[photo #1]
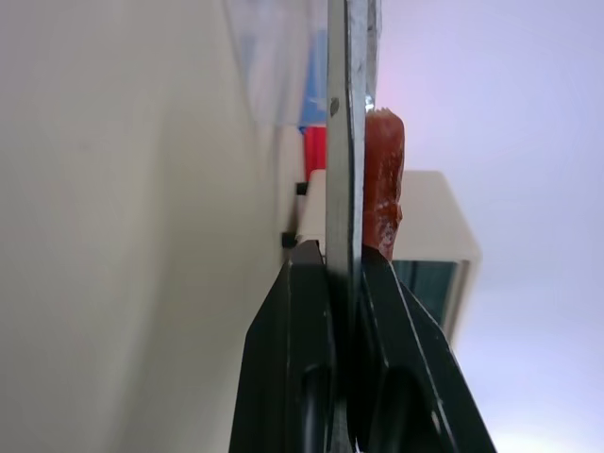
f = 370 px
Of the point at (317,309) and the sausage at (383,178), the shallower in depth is the point at (317,309).
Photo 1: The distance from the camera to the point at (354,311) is 6.7 centimeters.
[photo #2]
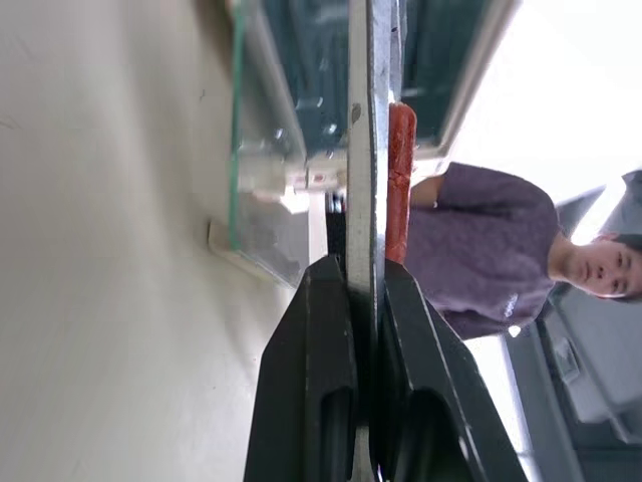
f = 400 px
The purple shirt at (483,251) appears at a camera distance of 92.4 centimeters.
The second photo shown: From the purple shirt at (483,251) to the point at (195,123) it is 84.8 centimeters.
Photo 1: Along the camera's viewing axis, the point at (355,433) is 6.5 centimeters out.
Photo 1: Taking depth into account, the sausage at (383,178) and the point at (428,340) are 4.2 centimeters apart.
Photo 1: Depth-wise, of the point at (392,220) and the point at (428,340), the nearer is the point at (428,340).
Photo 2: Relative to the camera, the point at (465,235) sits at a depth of 92.5 centimeters.
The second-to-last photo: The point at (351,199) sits 6.3 centimeters from the camera.
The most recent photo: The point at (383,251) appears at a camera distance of 7.1 centimeters.
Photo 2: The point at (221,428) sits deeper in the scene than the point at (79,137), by 9.5 centimeters.
